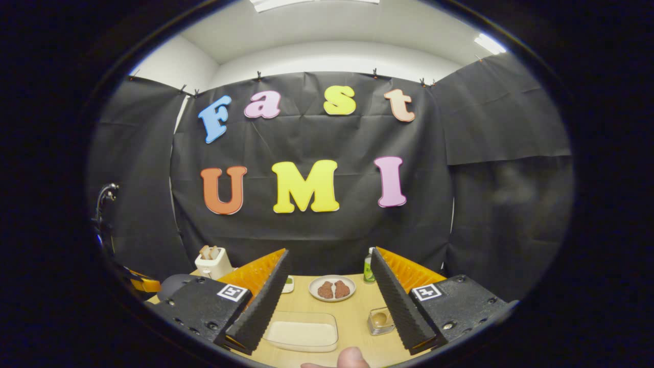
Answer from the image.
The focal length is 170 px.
> Let me know whether the spot at pixel (227, 101) is farther from the camera than 1.8 metres. (Y/N)
N
> How far from the camera would you say the spot at pixel (454, 244) is? Report lengths in m.
0.725 metres
> How far does the spot at pixel (454, 244) sit from the spot at pixel (216, 208)? Report lengths in m.
1.440 metres
> Tell me how far into the scene the spot at pixel (376, 214) sits, measured from the camera. Report lengths in m.
0.827 metres
> From this vantage point, how far off is the spot at pixel (367, 234)? Report lengths in m.
0.818 metres
> How far does the spot at pixel (328, 232) sit from the spot at pixel (367, 234)? Report lengths in m.
0.204 metres
